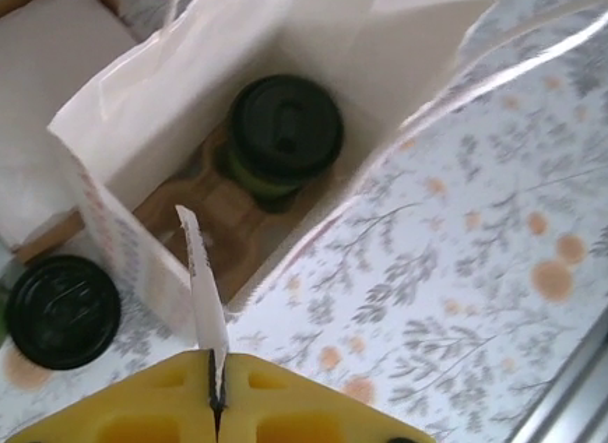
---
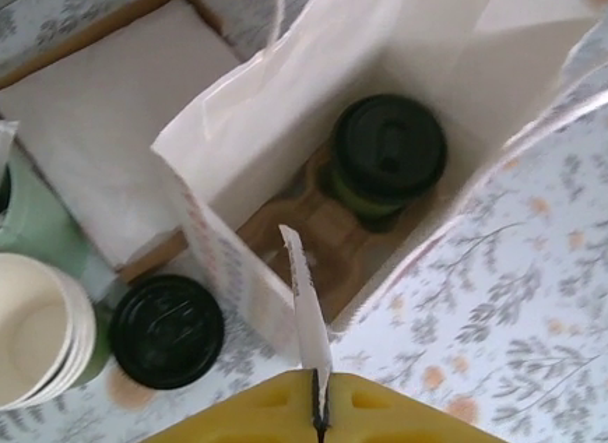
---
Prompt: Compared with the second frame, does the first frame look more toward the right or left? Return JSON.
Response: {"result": "right"}

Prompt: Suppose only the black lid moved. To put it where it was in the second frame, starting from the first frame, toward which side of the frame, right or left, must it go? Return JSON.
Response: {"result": "right"}

